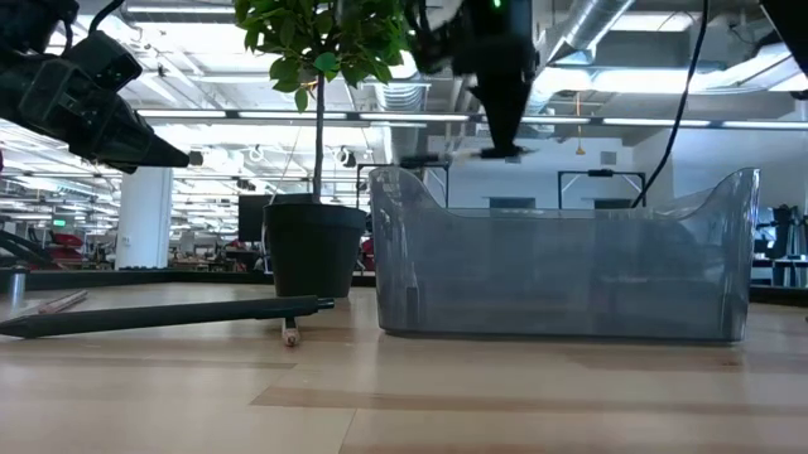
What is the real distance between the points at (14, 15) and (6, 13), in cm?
0.5
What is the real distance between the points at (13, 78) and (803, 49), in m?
0.716
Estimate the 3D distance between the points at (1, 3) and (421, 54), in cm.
37.0
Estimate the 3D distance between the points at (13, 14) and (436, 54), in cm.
37.8
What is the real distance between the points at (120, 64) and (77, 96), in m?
0.053
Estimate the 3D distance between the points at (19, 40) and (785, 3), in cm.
70.5
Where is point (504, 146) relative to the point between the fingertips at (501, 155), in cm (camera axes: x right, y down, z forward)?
-0.1, -0.6, -1.4
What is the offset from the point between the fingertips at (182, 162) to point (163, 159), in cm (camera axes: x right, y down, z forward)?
-1.3, -0.1, -1.2
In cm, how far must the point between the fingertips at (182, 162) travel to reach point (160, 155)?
2.0
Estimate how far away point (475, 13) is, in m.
0.362
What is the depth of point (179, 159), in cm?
41.6
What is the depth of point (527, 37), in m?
0.295
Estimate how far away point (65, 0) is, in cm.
39.5
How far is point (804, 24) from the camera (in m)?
0.370
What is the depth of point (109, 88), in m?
0.421
